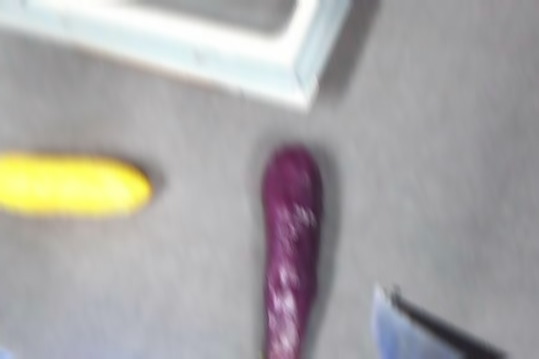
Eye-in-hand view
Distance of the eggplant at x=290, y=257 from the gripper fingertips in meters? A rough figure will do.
around 0.24 metres

